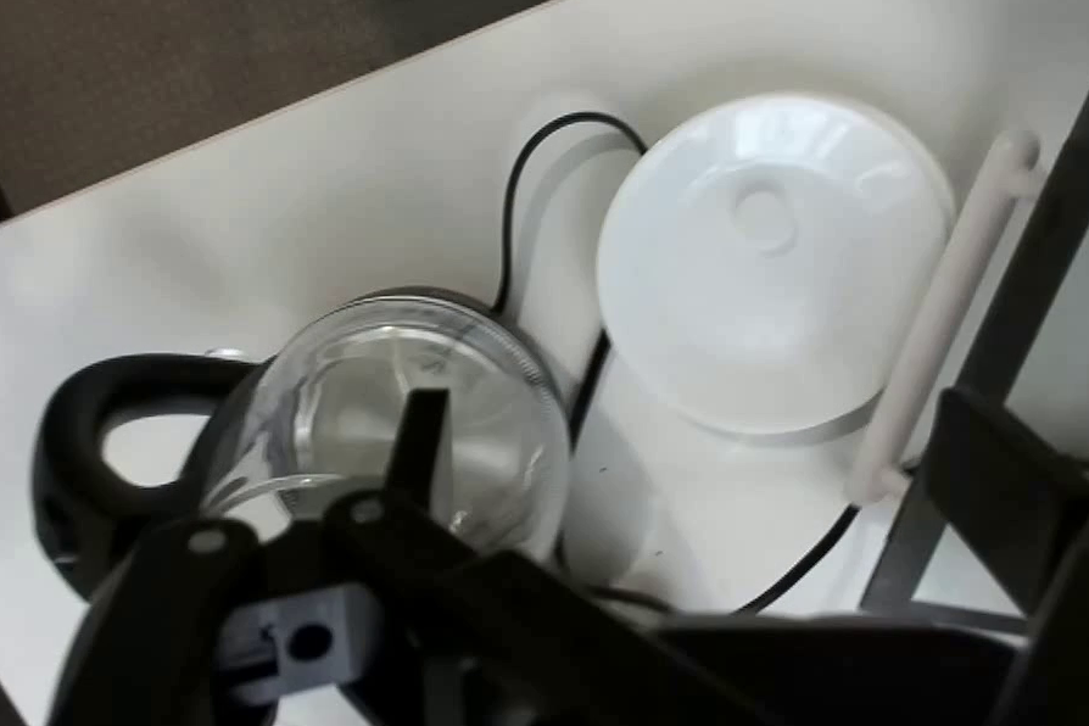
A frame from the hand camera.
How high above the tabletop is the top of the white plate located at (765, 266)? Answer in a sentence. The top of the white plate located at (765, 266) is 0.8 in above the tabletop.
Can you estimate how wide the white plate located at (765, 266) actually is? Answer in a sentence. In reality, the white plate located at (765, 266) is 6.3 in wide.
